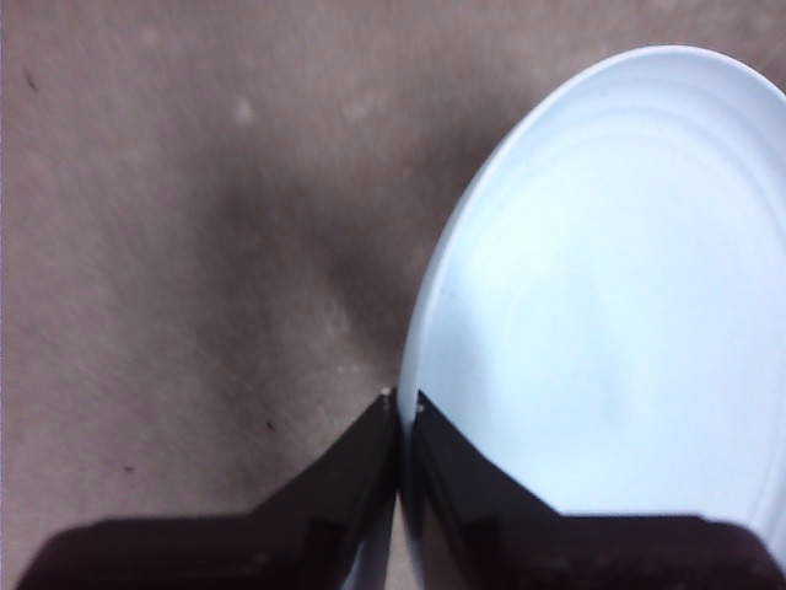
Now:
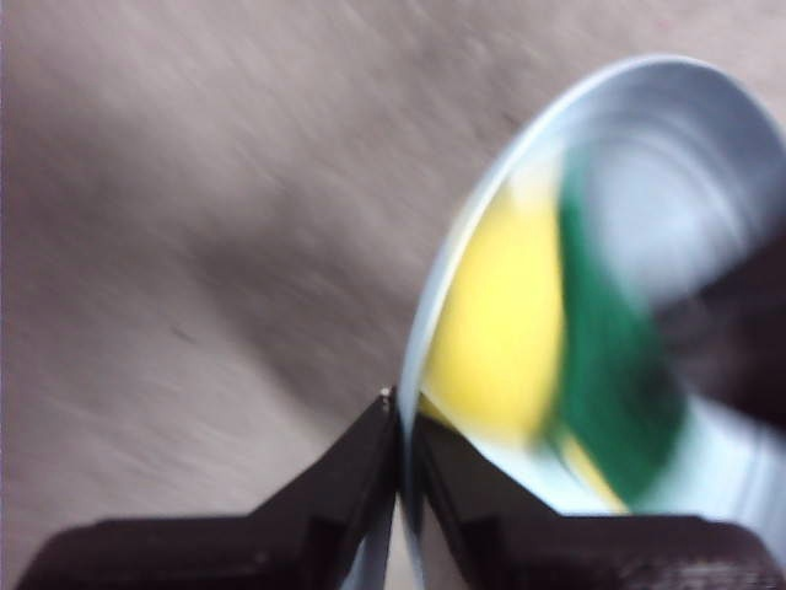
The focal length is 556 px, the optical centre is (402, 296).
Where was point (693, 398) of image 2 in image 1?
out of view
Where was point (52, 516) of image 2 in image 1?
hidden
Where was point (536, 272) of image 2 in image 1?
out of view
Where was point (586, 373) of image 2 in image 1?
out of view
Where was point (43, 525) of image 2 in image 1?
hidden
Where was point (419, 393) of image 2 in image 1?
moved
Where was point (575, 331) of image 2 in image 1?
out of view
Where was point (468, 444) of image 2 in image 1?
on the gripper
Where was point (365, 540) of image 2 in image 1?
on the gripper
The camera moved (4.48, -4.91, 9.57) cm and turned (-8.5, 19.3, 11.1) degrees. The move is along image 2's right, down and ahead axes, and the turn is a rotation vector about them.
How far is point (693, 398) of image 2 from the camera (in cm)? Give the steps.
Match in image 1: out of view, so can't triangulate
Depth ≈ 19.8 cm
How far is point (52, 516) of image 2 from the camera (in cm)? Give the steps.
Match in image 1: hidden, so can't triangulate
Depth ≈ 21.4 cm
